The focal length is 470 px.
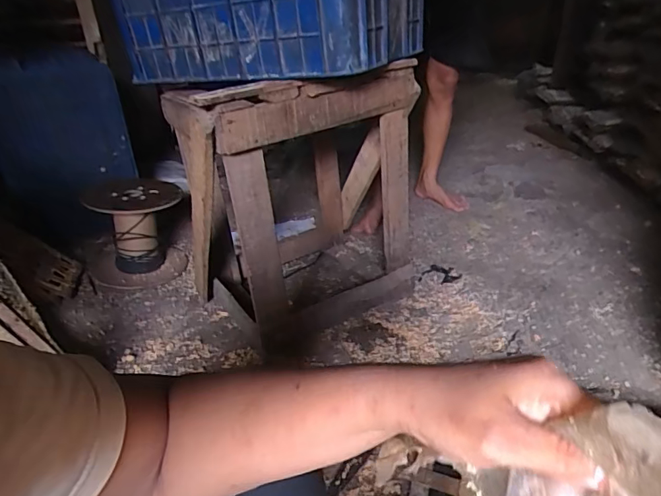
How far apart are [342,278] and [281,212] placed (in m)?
0.885

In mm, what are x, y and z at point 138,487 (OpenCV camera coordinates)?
(-132, 165, 322)

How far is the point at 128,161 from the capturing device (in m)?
1.809

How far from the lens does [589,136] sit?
2.157m

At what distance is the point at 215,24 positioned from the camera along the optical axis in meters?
0.950

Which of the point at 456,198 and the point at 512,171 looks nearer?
the point at 456,198

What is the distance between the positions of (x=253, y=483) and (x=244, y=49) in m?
0.827

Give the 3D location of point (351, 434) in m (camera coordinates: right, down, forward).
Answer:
(0.013, 0.117, 0.295)

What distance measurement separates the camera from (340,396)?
28.8cm

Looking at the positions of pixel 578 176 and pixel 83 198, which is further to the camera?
pixel 578 176

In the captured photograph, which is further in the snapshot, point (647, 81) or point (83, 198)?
point (647, 81)

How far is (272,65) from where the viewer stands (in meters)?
0.909

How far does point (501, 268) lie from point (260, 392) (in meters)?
1.250

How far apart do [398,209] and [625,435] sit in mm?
1015

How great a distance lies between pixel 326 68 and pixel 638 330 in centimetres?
91.3

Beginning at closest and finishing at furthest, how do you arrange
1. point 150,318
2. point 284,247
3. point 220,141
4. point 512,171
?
point 220,141 < point 150,318 < point 284,247 < point 512,171

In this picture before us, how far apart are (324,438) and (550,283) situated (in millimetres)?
1164

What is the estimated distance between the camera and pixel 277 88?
35.37 inches

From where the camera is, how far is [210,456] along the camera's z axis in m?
0.313

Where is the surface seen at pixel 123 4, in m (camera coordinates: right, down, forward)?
(-0.459, -0.541, 1.038)

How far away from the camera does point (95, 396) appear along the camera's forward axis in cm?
28.5

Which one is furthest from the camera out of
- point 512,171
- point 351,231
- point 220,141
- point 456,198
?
point 512,171

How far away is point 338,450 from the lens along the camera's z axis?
30.6 centimetres
